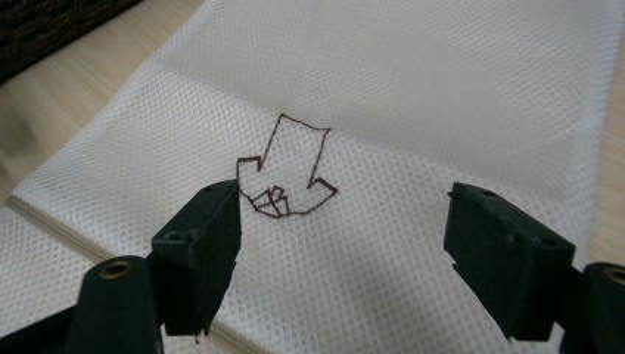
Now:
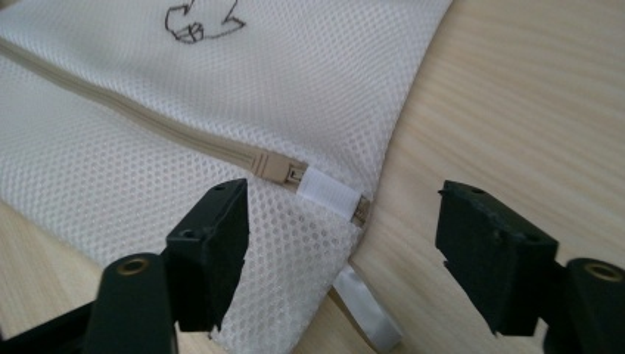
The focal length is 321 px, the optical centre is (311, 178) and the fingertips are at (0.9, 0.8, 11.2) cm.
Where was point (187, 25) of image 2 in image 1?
[266, 189]
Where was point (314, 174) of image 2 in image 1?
out of view
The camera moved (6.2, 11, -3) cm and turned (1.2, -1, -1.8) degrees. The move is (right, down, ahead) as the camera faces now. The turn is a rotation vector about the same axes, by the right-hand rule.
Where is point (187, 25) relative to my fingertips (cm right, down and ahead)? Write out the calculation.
Same point in image 1: (266, 189)
Lens distortion: small
Without the rotation = (266, 189) rotated by (-1.2, 1, 1.8) degrees = (271, 194)
Disparity in y = 194 − 25 = 169 px
Pixels from centre = 194 − 178 = 16 px
Depth = (focal length × move down − pixels from centre × move ahead) ÷ disparity = (321 × 11 − 16 × (-3)) ÷ 169 = (3531 − (-48)) ÷ 169 = 3579 ÷ 169 = 21.2 cm
Right of the camera = (x − centre x) × depth ÷ focal length = (187 − 311) × 21.2 ÷ 321 = -8.2 cm
Down from the camera = (y − centre y) × depth ÷ focal length = (25 − 178) × 21.2 ÷ 321 = -10.1 cm
Offset = (right, down, depth) − fingertips = (-8.2, -10.1, 21.2) − (0.9, 0.8, 11.2) = (-9.1, -10.9, 10.0) cm
Between the fingers? no
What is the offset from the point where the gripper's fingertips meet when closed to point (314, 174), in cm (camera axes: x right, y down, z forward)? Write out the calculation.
Same point in image 1: out of view, so can't triangulate
Depth by eye ≈ 12.3 cm
Right of the camera = (x − centre x) × depth ÷ focal length = (314 − 311) × 12.3 ÷ 321 = 0.1 cm
Down from the camera = (y − centre y) × depth ÷ focal length = (174 − 178) × 12.3 ÷ 321 = -0.2 cm
Offset = (right, down, depth) − fingertips = (0.1, -0.2, 12.3) − (0.9, 0.8, 11.2) = (-0.8, -1.0, 1.1) cm
Between the fingers? maybe
